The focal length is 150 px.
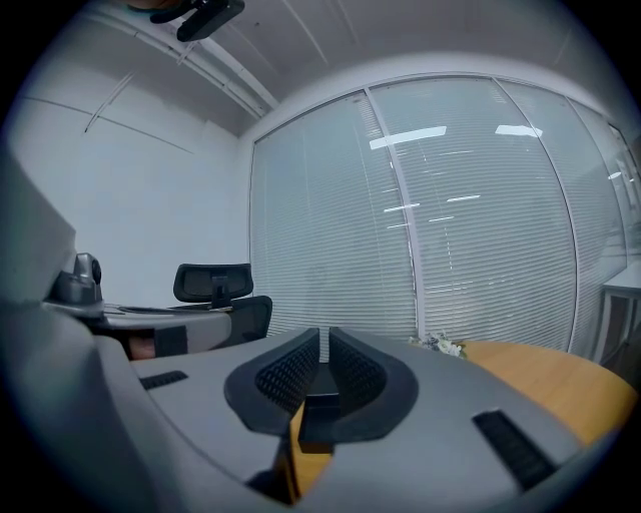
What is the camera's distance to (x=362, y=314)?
2.399 ft

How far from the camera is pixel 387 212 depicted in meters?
0.701

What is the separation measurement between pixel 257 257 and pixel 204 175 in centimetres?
84.7

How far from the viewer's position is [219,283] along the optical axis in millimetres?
476

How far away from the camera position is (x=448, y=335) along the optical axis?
53.8 centimetres

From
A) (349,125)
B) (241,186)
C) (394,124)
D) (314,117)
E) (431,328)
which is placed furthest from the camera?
(241,186)

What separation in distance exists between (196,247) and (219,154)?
92.0cm

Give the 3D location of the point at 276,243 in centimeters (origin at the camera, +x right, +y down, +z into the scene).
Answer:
(-30.2, -7.9, 98.2)

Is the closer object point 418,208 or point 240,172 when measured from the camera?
point 418,208

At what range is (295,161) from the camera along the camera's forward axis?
959mm

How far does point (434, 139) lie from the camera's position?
590mm

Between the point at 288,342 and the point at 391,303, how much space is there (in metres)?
0.716

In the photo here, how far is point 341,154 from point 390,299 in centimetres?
86.1

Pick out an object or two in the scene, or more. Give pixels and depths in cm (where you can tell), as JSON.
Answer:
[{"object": "flowers", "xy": [442, 347], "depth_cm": 34.7}, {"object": "box", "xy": [318, 400]}]

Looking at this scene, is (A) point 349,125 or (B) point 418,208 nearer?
(B) point 418,208

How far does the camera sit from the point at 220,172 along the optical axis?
1120 mm

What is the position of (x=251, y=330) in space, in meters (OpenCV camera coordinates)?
(-0.326, 0.344, 0.626)

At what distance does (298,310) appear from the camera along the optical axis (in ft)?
2.910
